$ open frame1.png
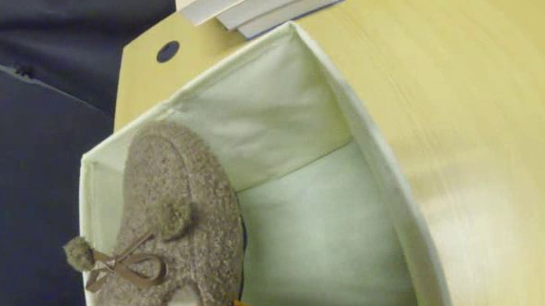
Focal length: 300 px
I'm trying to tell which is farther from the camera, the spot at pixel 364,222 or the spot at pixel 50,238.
spot at pixel 50,238

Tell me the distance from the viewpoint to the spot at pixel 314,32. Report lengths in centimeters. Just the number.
38.6

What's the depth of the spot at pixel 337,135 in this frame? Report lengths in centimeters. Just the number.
27.9

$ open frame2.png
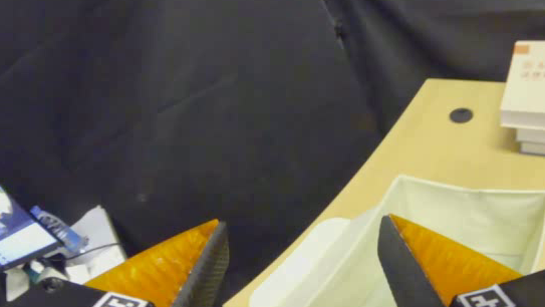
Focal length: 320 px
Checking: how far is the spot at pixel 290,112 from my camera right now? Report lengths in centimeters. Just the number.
94.2

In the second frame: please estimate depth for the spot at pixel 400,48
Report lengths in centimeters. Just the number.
84.6

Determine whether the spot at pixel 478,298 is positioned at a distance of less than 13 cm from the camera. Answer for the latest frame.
Yes

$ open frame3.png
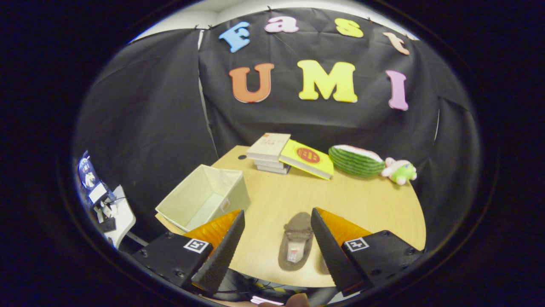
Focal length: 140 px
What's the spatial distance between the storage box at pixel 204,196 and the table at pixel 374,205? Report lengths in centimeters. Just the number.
69.8

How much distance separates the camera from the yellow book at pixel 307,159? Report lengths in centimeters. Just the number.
64.2

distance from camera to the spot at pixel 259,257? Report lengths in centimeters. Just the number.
29.2

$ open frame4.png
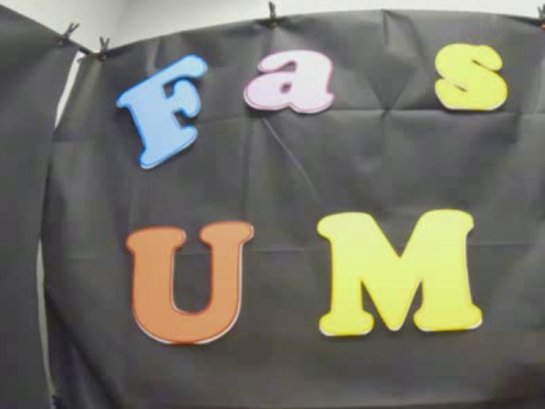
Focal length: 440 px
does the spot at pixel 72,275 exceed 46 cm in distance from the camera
Yes

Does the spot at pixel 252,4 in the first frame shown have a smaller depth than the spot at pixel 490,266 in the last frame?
Yes

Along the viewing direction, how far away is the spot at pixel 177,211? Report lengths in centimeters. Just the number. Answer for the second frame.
96.5

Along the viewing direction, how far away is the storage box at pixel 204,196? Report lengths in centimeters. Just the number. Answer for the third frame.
46.7

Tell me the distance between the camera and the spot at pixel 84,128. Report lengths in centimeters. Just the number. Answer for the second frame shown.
78.7

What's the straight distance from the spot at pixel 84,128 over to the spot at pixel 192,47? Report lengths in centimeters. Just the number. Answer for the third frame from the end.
39.9

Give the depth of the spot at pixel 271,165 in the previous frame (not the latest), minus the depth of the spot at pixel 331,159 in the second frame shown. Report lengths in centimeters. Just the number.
-42.0

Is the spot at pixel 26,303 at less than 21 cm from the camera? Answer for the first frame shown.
No

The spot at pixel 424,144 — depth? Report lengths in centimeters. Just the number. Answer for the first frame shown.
27.1

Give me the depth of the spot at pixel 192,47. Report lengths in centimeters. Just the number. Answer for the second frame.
76.4

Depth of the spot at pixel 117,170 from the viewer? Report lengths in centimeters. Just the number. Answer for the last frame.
114.2

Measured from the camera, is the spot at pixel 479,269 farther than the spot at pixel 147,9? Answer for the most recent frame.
No

